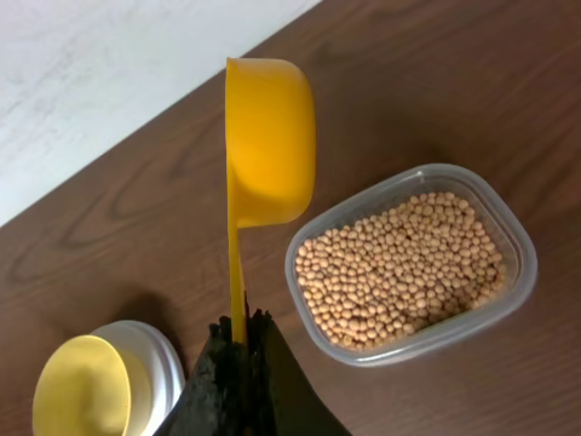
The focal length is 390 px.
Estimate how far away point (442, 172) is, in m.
0.29
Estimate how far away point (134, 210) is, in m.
0.52
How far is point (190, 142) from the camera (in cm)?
51.6
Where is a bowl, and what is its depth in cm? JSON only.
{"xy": [437, 177], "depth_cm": 29.3}
